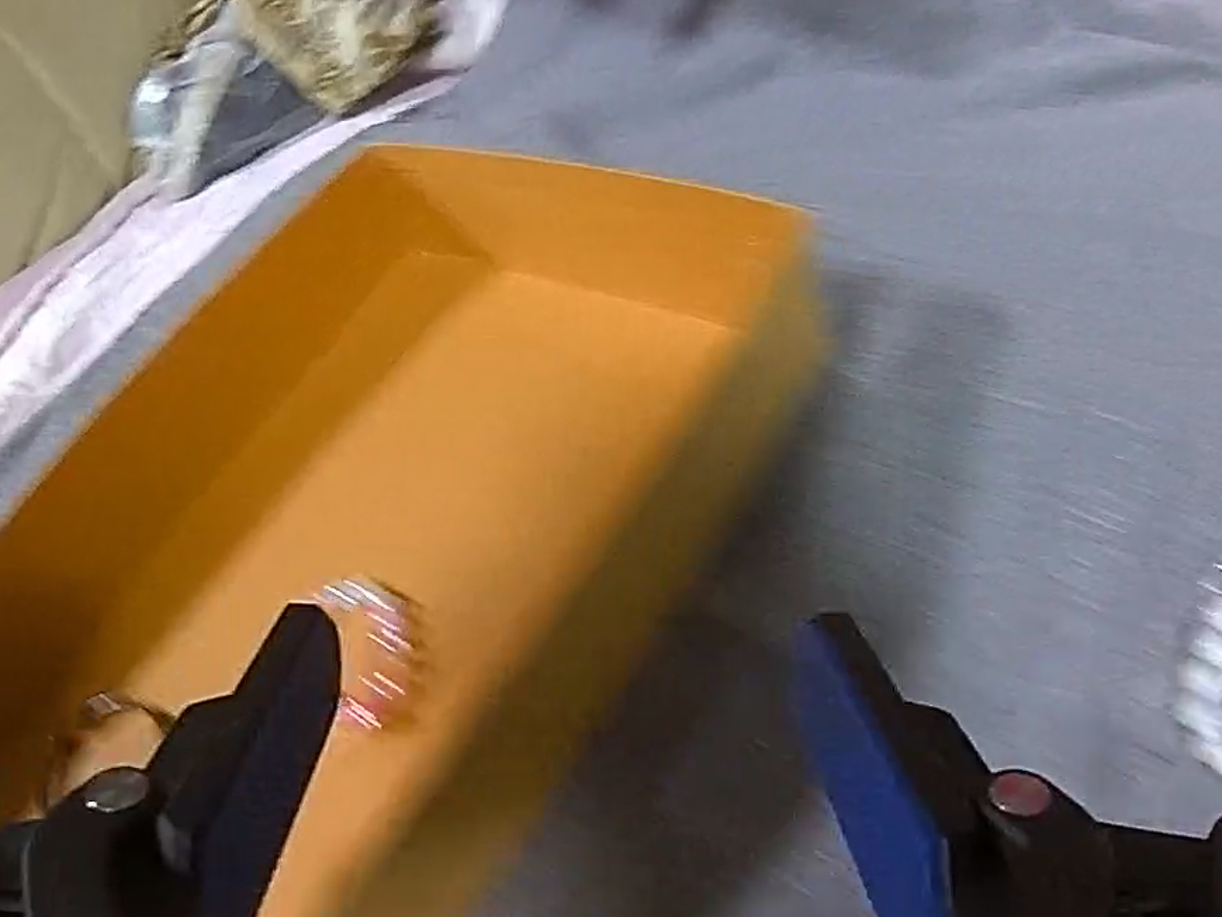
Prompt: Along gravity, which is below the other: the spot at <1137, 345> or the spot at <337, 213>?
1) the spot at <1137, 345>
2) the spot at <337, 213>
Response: 1)

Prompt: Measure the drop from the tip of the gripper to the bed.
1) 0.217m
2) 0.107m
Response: 2)

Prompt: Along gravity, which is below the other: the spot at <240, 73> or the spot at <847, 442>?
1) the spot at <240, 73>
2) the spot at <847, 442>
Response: 2)

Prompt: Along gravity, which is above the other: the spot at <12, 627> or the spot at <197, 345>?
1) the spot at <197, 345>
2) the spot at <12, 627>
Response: 1)

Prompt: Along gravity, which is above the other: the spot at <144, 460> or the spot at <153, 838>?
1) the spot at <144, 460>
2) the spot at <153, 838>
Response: 2)

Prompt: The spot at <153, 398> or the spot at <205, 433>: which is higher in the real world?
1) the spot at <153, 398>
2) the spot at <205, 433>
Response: 1)

